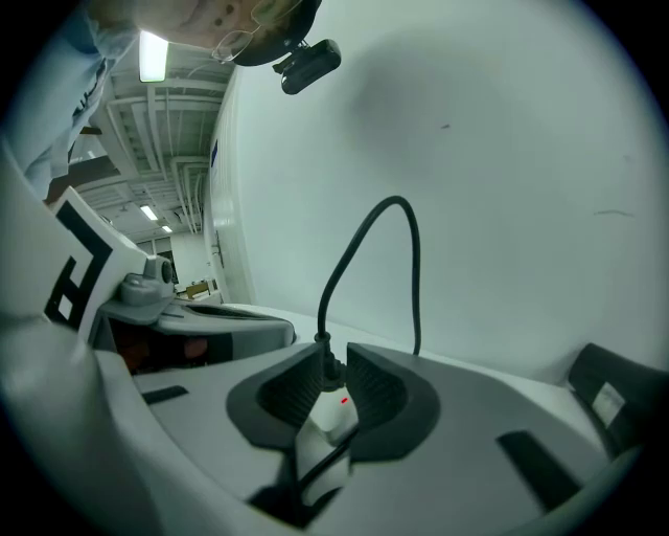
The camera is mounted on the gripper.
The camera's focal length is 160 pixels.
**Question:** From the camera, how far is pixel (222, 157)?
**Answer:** About 46.8 cm.

